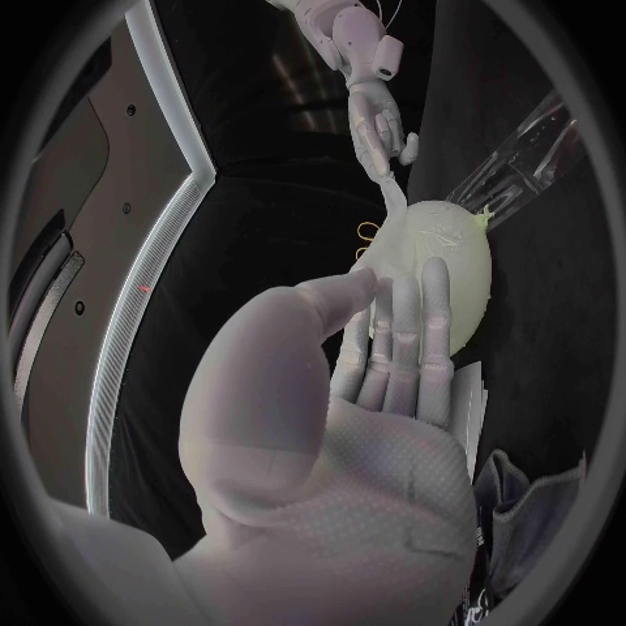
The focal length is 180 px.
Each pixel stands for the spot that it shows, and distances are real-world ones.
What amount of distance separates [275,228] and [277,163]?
577mm

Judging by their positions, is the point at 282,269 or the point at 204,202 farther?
the point at 204,202

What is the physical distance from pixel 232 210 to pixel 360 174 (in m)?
0.974

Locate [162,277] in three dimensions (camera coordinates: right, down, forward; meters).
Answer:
(-1.266, -0.252, 1.149)

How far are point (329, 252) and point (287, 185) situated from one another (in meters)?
0.609

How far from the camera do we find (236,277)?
1.007m

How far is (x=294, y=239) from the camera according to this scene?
102.1cm

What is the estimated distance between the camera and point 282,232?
105.1cm

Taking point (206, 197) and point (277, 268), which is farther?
point (206, 197)

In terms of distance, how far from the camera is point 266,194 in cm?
118.8

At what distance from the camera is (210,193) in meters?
1.365

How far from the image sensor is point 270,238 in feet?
3.457

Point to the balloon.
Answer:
(467, 271)

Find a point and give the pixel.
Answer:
(391, 196)

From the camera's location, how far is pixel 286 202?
112.6 cm

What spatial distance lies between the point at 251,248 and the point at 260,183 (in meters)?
0.552

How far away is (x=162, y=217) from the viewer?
1.078 metres

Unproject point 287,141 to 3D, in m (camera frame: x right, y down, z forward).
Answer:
(-0.198, -1.045, 1.083)
